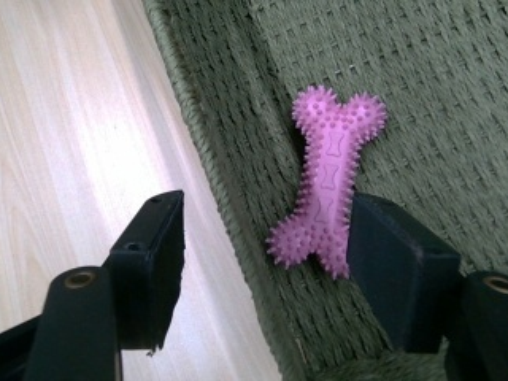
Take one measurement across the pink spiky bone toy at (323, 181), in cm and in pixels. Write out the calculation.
Real span ≈ 9.5 cm
Edge pixels: (309, 254), (340, 103)
Apparent span = √((340 - 309)² + (254 - 103)²) = 154 px
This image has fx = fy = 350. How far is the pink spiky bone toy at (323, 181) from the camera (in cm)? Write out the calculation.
Depth = focal length · real span / apparent span = 350 · 9.5 / 154 = 21.6 cm
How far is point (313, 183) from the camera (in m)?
0.21
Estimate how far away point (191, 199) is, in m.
0.25
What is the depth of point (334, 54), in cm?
24.9
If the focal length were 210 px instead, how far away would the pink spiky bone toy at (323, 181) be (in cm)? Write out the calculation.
Depth = focal length · real span / apparent span = 210 · 9.5 / 154 = 13.0 cm
